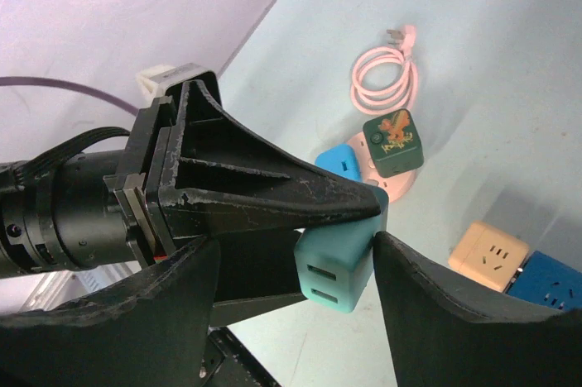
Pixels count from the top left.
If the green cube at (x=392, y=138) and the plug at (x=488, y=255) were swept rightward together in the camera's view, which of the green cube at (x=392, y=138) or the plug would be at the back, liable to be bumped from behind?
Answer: the green cube
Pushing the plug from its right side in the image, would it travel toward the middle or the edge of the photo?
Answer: the middle
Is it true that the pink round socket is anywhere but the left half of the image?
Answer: yes
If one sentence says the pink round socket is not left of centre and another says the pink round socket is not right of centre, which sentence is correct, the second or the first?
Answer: the first
